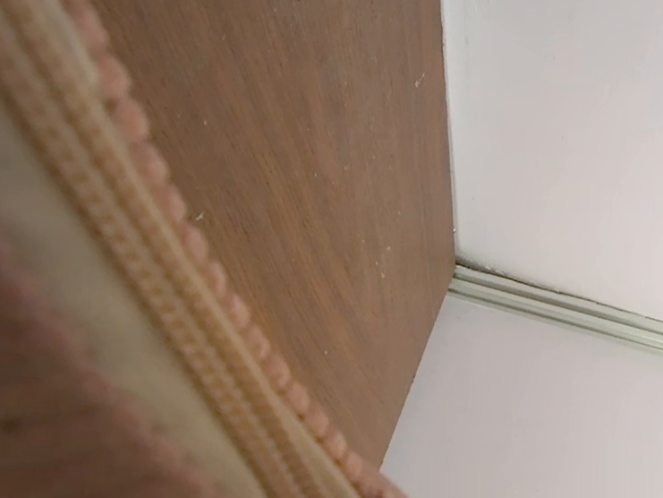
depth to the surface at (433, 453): 68 centimetres
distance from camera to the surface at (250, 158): 33 centimetres
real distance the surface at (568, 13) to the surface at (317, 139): 25 centimetres
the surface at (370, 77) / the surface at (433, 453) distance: 42 centimetres
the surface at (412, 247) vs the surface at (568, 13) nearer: the surface at (568, 13)
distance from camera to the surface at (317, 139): 39 centimetres
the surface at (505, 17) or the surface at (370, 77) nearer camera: the surface at (370, 77)
